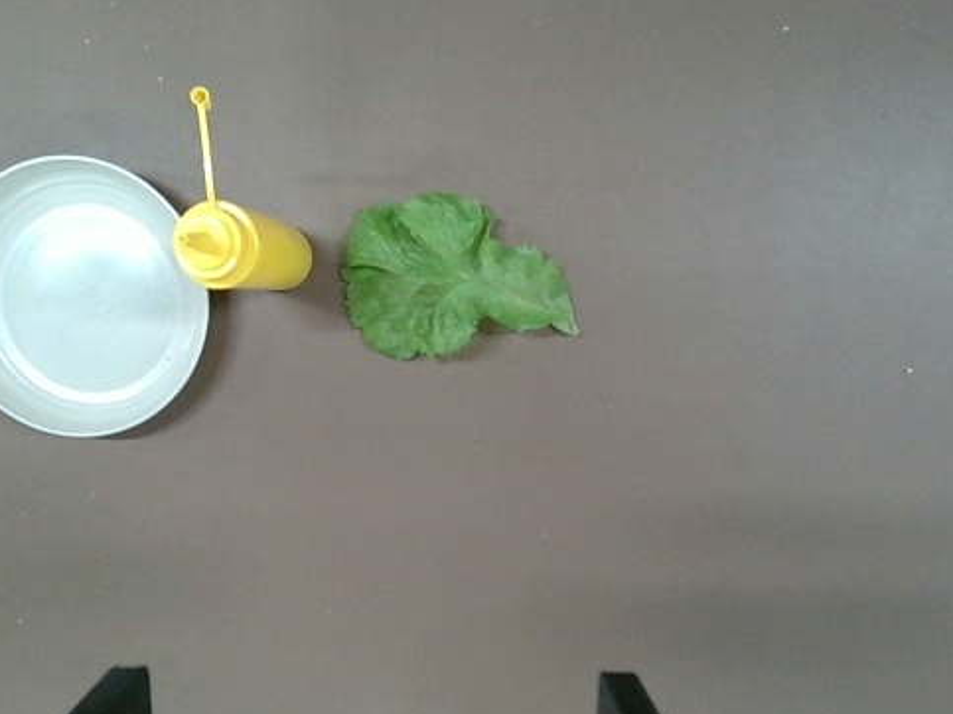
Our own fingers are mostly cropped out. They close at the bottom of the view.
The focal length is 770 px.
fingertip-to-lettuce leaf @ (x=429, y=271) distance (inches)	16
